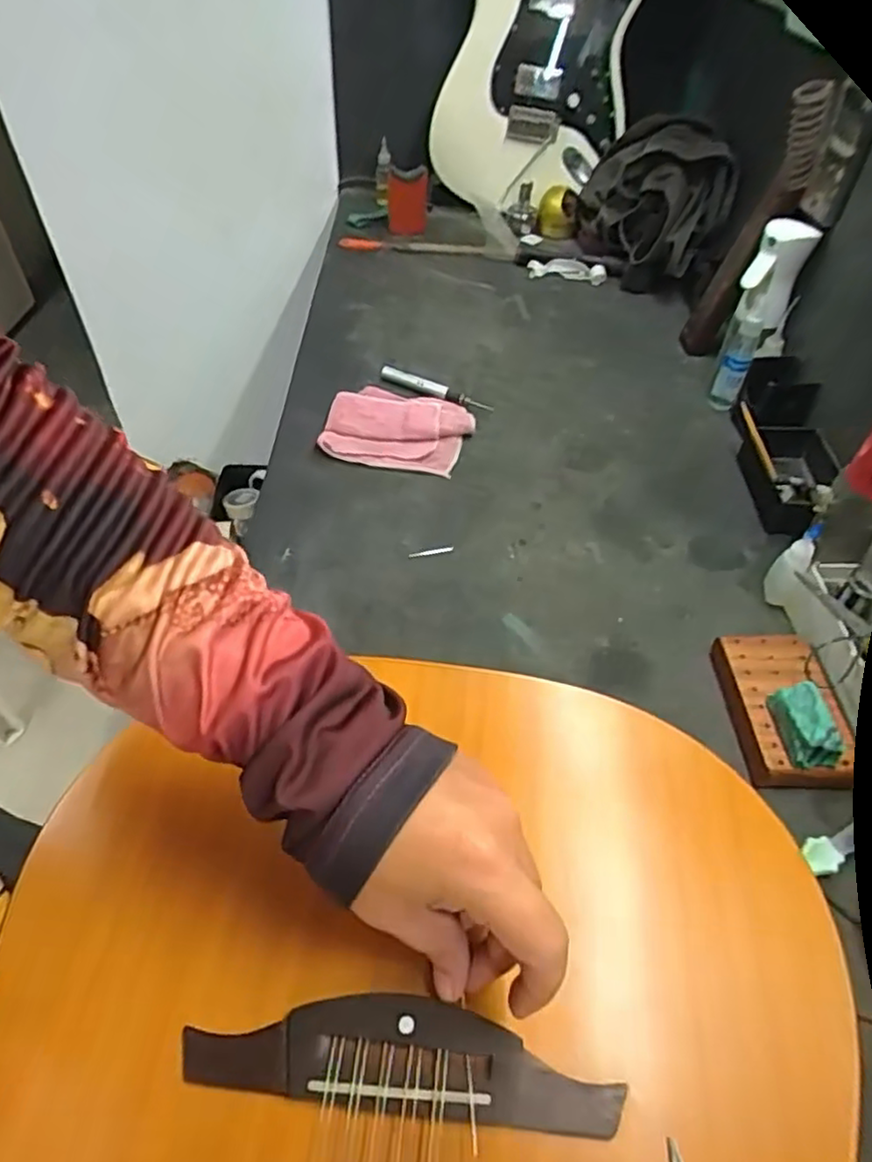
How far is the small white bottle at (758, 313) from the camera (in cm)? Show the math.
Edges: (796, 218), (723, 410)
True size parallel to the image plane ≈ 23.4 cm
Size in the image = √((796 - 723)² + (410 - 218)²) = 205 px
Focal length ≈ 660 px
Distance from the camera = focal length × true size / size in the image = 660 × 23.4 / 205 = 75.3 cm
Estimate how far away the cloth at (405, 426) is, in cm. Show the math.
Edges: (330, 406), (473, 434)
True size parallel to the image plane ≈ 16.7 cm
Size in the image = √((473 - 330)² + (434 - 406)²) = 146 px
Distance from the camera = focal length × true size / size in the image = 660 × 16.7 / 146 = 75.5 cm
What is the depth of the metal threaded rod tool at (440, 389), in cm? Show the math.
Edges: (380, 372), (492, 411)
True size parallel to the image plane ≈ 14.7 cm
Size in the image = √((492 - 380)² + (411 - 372)²) = 119 px
Distance from the camera = focal length × true size / size in the image = 660 × 14.7 / 119 = 81.5 cm
